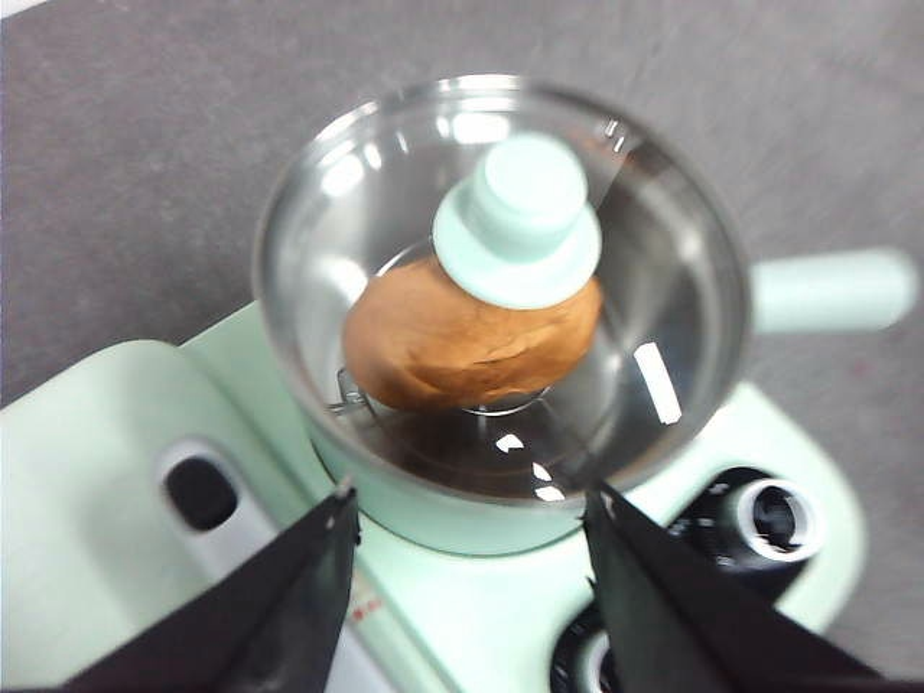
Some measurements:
if the hand moves 200 mm straight ahead, does it still fall short of the spot located at (469, 340)
(yes/no)

no

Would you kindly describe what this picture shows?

A shiny round container holding a brown, bread-like item and a mint-green, hat-shaped piece sits on a mint-green appliance on a dark grey surface, with black gripper fingers in the foreground.

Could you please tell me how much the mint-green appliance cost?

I'm sorry, but I can't tell its price from the photo.

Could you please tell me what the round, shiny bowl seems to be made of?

Polished metal, probably stainless steel

I'm trying to aim at the spot located at (469, 340) — tell me the sideways and up/down shift. (Unit: mm)

2 mm left; 5 mm up

